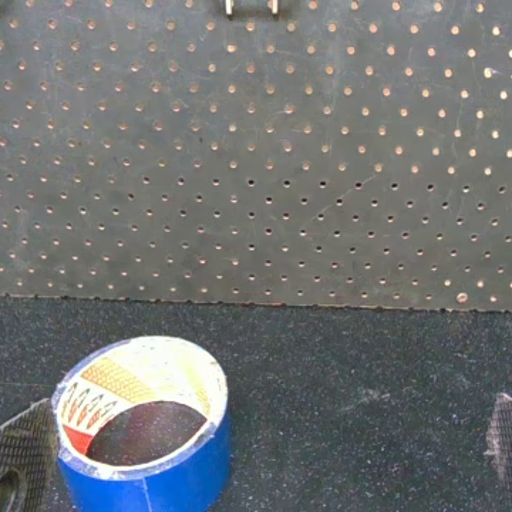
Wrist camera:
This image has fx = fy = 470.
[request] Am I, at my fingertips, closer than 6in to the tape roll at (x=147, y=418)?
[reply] No.
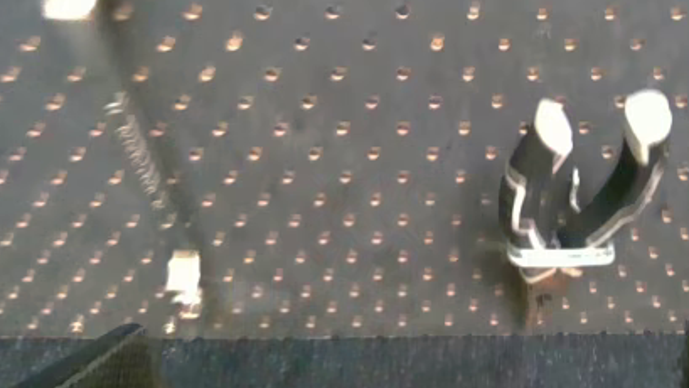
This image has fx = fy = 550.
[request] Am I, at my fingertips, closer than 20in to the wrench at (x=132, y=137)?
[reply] Yes.
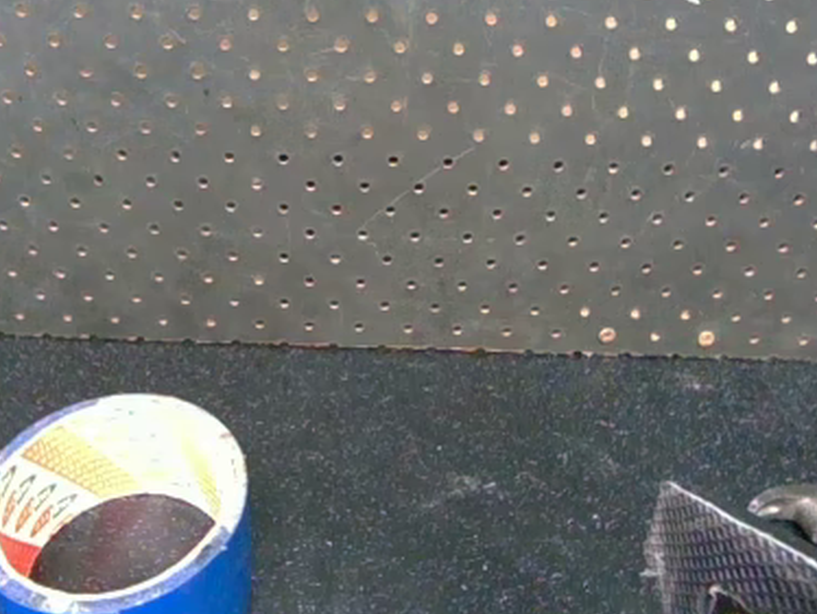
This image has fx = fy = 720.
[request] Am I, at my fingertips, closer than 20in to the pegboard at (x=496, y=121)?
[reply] Yes.
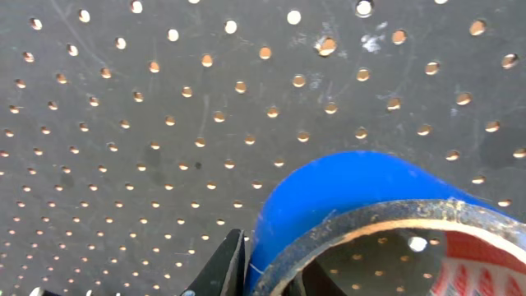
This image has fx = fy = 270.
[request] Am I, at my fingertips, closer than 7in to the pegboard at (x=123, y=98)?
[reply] Yes.
